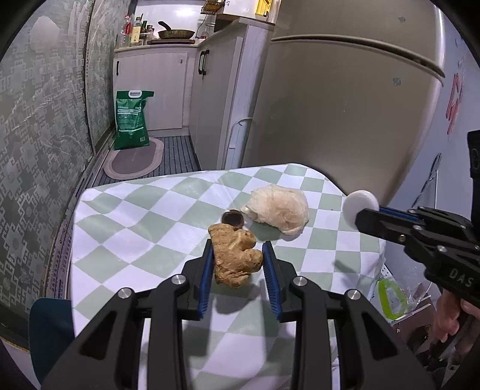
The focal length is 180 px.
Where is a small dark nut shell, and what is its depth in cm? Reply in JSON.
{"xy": [232, 218], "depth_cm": 16.5}
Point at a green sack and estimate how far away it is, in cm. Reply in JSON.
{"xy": [131, 120], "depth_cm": 101.3}
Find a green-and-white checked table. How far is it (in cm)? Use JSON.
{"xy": [144, 240], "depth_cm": 14.1}
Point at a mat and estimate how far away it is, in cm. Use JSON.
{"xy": [133, 159], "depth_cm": 100.9}
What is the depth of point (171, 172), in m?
0.977
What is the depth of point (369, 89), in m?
0.157
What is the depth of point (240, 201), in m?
0.194
